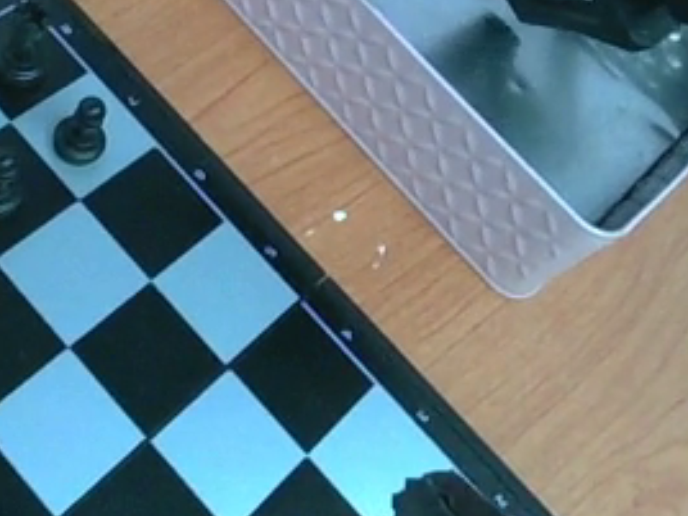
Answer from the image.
Which of the board at (1, 401) and pixel (270, 183) is the camera farther from? Pixel (270, 183)
Does pixel (509, 340) appear closer to the camera than pixel (145, 350) in this picture? Yes or no? No
What's the straight distance from pixel (270, 183) over to the board at (1, 401)? Around 12.0 cm
Using depth, how far is pixel (145, 350) from pixel (1, 286)? Around 4.3 cm
Which one is less deep in the scene, pixel (350, 147) or pixel (183, 435)? Pixel (183, 435)
Pixel (517, 234) or pixel (1, 286): which one is farther away from the camera? Pixel (517, 234)
Estimate the distance that separates pixel (183, 435) and pixel (509, 340). Around 12.6 cm
